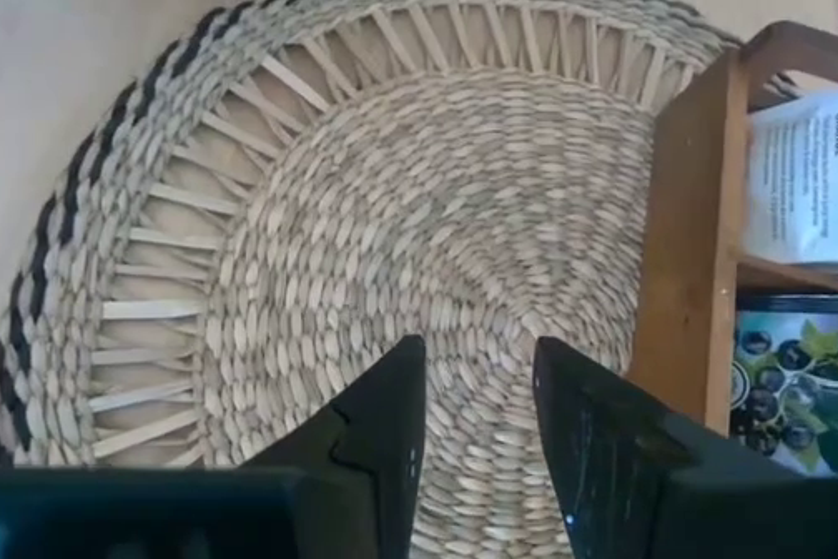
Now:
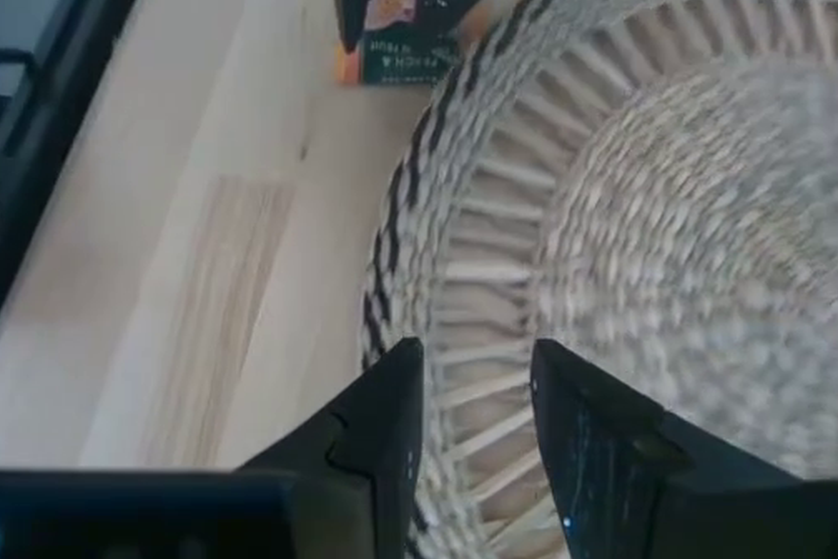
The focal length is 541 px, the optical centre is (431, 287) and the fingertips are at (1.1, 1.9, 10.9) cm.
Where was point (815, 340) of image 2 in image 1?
[501, 356]
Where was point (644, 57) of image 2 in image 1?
[342, 72]
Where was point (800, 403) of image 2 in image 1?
[482, 423]
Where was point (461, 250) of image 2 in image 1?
[123, 286]
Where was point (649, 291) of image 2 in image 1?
[328, 318]
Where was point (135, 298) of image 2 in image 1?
out of view
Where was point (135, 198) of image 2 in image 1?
out of view
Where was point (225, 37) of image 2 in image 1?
out of view
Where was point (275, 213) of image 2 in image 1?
out of view
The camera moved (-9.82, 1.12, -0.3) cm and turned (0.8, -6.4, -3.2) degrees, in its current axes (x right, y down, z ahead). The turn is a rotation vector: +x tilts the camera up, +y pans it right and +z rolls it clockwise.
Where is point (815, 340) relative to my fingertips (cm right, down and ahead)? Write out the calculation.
In image 1: (501, 356)
Lens distortion: small
With the camera's turn undone = (501, 356) rotated by (-0.8, 6.4, 3.2) degrees = (559, 371)
Disparity in x = 559 - 815 = -256 px
Pixels from centre = 559 - 431 = 128 px
Depth = (focal length * move right - pixels from centre * move ahead) / disparity = (541 * (-9.82) - 128 * (-0.3)) / (-256) = (-5312.62 - (-38.4)) / (-256) = -5274.22 / (-256) = 20.6 cm
Right of the camera: about 14.8 cm
Down from the camera: about 2.0 cm
Offset = (right, down, depth) - fingertips = (14.8, 2.0, 20.6) - (1.1, 1.9, 10.9) = (13.7, 0.1, 9.7) cm
Would the fingertips close on that exact spot? no
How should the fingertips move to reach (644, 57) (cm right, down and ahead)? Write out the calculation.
In image 1: (342, 72)
Lens distortion: small
With the camera's turn undone = (342, 72) rotated by (-0.8, 6.4, 3.2) degrees = (415, 80)
Disparity in x = 415 - 644 = -229 px
Pixels from centre = 415 - 431 = -16 px
Depth = (focal length * move right - pixels from centre * move ahead) / disparity = (541 * (-9.82) - (-16) * (-0.3)) / (-229) = (-5312.62 - 4.8) / (-229) = -5317.42 / (-229) = 23.2 cm
Right of the camera: about 9.2 cm
Down from the camera: about -10.0 cm
Offset = (right, down, depth) - fingertips = (9.2, -10.0, 23.2) - (1.1, 1.9, 10.9) = (8.1, -11.9, 12.3) cm
Would the fingertips close on that exact spot? no
